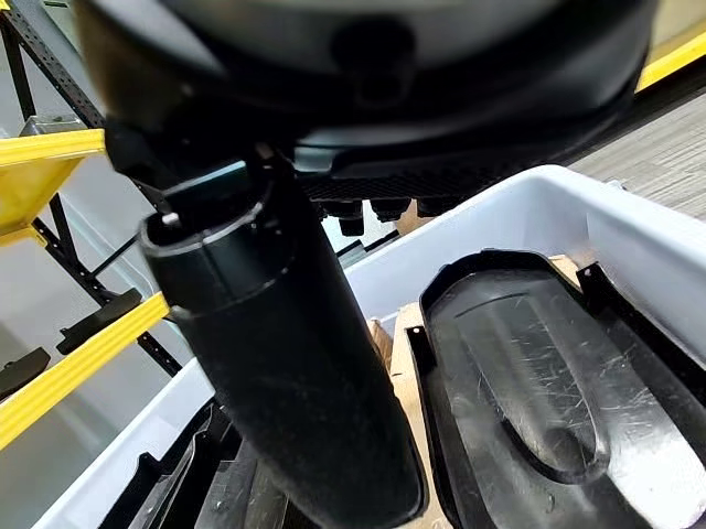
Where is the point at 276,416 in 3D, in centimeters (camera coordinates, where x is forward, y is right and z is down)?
(6.4, -1.5, 2.7)

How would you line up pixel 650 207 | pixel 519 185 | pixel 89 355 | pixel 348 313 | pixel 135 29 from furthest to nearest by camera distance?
pixel 89 355
pixel 519 185
pixel 650 207
pixel 348 313
pixel 135 29

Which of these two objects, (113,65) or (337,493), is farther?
(337,493)

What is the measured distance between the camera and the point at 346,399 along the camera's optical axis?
69mm

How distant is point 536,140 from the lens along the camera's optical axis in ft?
0.198

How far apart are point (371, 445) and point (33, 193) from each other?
1.075 meters

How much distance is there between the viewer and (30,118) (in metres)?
0.702

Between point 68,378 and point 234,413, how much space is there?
0.707 metres

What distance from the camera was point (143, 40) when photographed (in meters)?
0.046

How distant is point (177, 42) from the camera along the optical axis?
0.152ft

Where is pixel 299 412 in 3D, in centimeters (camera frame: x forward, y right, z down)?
(6.5, -1.0, 2.7)

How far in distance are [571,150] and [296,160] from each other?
0.174ft

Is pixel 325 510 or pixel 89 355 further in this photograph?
pixel 89 355

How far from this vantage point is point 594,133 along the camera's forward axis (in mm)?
61

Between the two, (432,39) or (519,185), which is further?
(519,185)

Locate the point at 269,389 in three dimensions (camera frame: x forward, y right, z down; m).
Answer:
(0.062, -0.015, 0.021)

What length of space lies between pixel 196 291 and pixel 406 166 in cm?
4.5

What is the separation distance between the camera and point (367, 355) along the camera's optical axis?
2.89 inches

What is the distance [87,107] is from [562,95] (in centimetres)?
107.0

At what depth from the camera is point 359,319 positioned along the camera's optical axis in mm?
74

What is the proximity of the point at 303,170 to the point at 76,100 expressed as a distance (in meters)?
1.050

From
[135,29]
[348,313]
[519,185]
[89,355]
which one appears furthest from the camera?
[89,355]

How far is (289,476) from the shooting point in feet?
0.236
